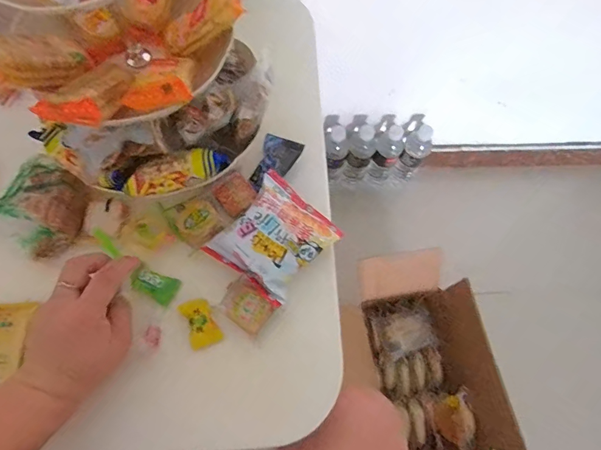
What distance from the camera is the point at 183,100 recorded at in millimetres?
320

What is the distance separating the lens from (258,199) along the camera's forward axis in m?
0.421

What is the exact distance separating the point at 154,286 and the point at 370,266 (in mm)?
476

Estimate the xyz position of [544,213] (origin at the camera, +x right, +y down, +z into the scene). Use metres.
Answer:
(0.629, -0.029, 1.051)

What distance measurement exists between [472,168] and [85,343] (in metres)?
0.996

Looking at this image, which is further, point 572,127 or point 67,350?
point 572,127

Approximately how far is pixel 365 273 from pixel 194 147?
489 mm

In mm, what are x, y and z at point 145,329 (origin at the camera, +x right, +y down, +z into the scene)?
(-154, 104, 404)

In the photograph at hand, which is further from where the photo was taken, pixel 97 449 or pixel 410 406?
pixel 410 406

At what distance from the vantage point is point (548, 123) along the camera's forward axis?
0.998m

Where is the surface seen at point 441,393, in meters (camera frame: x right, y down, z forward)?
(0.280, 0.334, 0.805)

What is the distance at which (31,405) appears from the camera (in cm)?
31.1

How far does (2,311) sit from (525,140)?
110.3 cm

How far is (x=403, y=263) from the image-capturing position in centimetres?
78.3

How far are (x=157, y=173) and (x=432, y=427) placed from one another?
0.707 m

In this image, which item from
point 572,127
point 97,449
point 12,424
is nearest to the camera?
point 12,424

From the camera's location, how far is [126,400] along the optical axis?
38.7 centimetres

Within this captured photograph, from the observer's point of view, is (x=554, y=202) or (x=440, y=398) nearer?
(x=440, y=398)

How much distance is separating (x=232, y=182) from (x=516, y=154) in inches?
35.00

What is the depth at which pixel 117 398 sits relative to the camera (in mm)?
386

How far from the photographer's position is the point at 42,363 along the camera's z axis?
31.7cm

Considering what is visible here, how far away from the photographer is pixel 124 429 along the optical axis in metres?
0.381

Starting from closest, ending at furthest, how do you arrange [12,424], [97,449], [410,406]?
[12,424] → [97,449] → [410,406]
